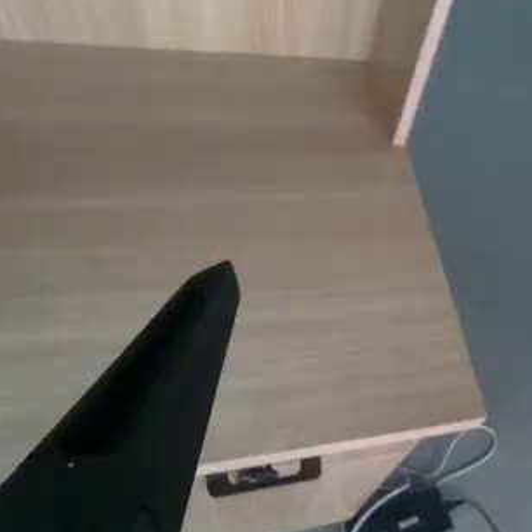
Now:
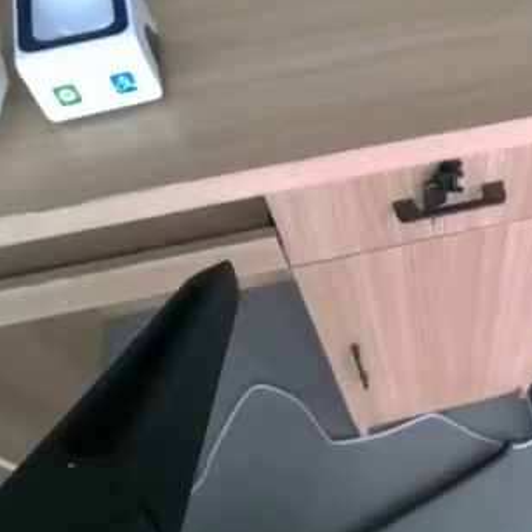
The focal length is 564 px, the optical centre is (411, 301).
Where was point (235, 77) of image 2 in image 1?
[36, 341]
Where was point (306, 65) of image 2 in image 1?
[124, 331]
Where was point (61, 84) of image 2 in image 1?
out of view
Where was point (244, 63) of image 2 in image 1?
[49, 320]
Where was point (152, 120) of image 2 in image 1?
out of view
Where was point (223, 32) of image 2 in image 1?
[30, 266]
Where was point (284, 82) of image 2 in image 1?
[94, 355]
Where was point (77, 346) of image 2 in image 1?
out of view
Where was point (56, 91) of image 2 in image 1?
out of view
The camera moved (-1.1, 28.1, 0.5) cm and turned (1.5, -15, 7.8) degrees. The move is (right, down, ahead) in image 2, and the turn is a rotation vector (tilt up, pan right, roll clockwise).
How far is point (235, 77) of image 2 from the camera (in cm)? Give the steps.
In image 1: (36, 341)
Lens distortion: small
Without the rotation = (36, 341) rotated by (-1.5, 15, -7.8) degrees = (228, 386)
Parallax in y = 386 - 77 = 309 px
Pixels from centre = 386 - 301 = 85 px
Depth = (focal length · move down - pixels from centre · move ahead) / parallax = (564 · 28.1 - 85 · 0.5) / 309 = (15848.4 - 42.5) / 309 = 15805.9 / 309 = 51.2 cm
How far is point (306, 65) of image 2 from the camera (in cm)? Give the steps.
In image 1: (124, 331)
Lens distortion: small
Without the rotation = (124, 331) rotated by (-1.5, 15, -7.8) degrees = (297, 368)
Parallax in y = 368 - 65 = 303 px
Pixels from centre = 368 - 301 = 67 px
Depth = (focal length · move down - pixels from centre · move ahead) / parallax = (564 · 28.1 - 67 · 0.5) / 303 = (15848.4 - 33.5) / 303 = 15814.9 / 303 = 52.2 cm
